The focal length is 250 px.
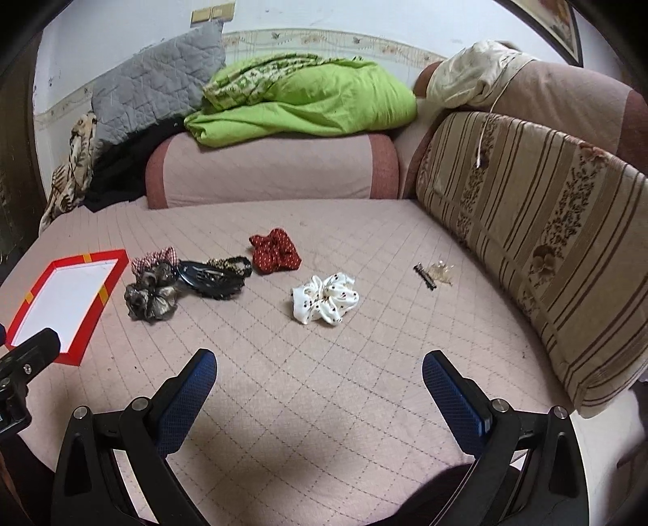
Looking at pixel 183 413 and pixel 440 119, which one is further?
pixel 440 119

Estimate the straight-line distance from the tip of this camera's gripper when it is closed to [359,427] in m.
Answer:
0.15

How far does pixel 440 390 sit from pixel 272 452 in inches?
7.34

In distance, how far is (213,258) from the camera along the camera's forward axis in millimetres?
420

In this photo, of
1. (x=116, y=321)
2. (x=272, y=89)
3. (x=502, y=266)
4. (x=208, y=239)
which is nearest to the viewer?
(x=116, y=321)

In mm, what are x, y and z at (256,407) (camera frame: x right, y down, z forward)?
(-67, 134, 230)

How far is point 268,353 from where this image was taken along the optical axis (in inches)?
11.31

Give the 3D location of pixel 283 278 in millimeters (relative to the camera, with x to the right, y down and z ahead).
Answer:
(-60, 0, 401)

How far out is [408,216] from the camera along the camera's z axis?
0.62 m

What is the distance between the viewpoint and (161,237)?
477 mm

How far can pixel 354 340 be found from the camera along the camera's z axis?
0.31 meters

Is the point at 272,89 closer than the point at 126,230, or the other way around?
the point at 126,230

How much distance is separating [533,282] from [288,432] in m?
0.42

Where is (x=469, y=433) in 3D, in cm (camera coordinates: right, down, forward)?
(5.0, 5.2, 6.0)

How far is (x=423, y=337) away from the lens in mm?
307

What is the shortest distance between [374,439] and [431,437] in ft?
0.21

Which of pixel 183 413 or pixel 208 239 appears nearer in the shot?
pixel 183 413

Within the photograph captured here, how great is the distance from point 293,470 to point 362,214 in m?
0.56

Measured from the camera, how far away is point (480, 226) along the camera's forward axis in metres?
0.44

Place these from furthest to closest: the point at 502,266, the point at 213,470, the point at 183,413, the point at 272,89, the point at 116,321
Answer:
the point at 272,89
the point at 502,266
the point at 116,321
the point at 213,470
the point at 183,413

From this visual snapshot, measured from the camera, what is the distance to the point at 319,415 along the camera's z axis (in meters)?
0.23

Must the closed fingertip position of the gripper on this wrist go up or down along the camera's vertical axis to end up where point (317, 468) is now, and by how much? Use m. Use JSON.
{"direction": "down", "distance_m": 0.143}

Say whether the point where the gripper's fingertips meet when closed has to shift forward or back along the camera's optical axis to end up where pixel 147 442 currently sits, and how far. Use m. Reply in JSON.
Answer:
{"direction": "back", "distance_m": 0.084}

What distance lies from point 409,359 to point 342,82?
0.71 metres

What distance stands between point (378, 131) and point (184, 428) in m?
0.86

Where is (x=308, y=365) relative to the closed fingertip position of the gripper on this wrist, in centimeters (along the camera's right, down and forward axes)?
(-1.4, 6.4, 14.9)

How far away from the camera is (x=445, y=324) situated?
0.33 metres
